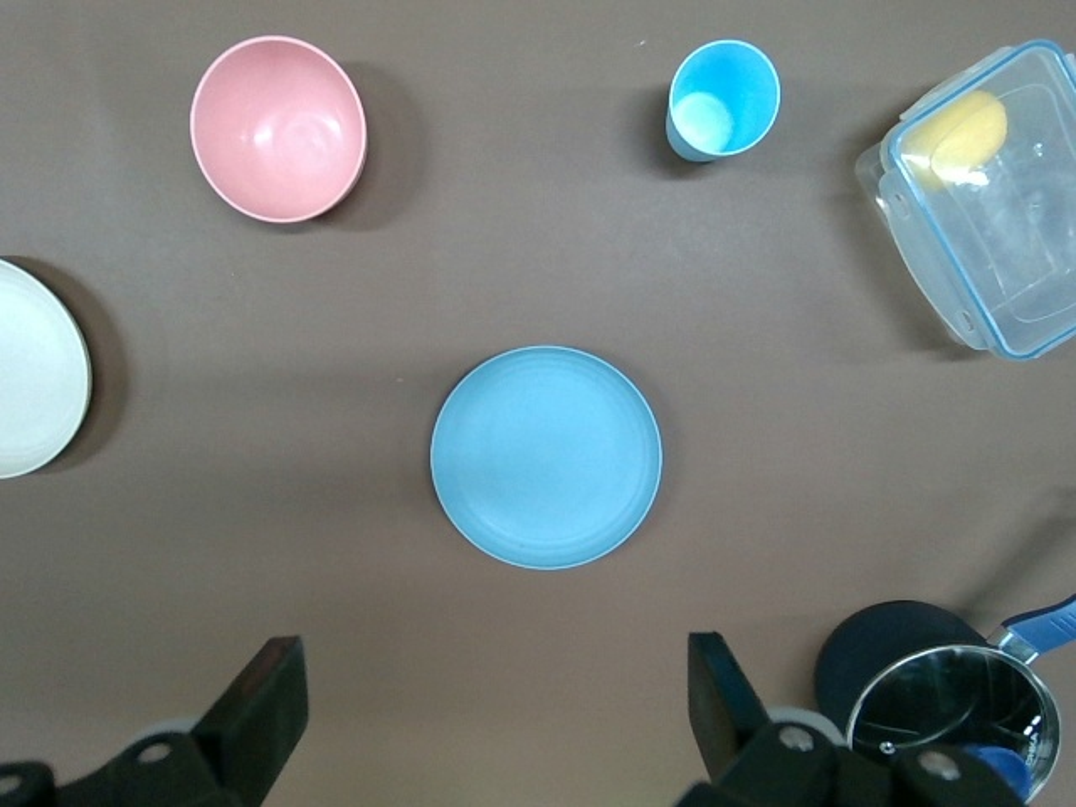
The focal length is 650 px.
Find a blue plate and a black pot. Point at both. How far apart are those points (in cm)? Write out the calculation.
Blue plate: at (547, 459), depth ≈ 57.8 cm
Black pot: at (940, 706), depth ≈ 57.2 cm
Offset in the image plane ≈ 41.3 cm
Depth offset = 57.8 − 57.2 = 0.6 cm
Distance = √(offset in the image plane² + depth offset²) = √(41.3² + 0.6²) = 41.3 cm
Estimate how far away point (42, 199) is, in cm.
55.4
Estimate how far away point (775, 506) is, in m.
0.58
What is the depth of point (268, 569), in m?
0.60
